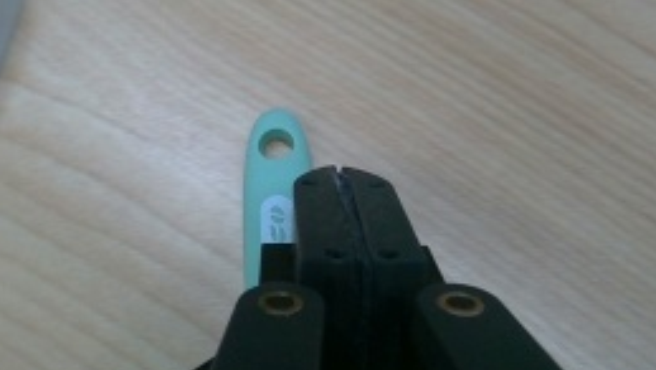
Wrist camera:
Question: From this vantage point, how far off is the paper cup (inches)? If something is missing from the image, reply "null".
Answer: null

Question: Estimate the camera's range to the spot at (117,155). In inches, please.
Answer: 5.0 inches.

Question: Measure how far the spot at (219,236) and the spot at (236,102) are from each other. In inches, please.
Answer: 1.3 inches.

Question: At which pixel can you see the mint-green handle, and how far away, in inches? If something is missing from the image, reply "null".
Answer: (272,191), 3.9 inches

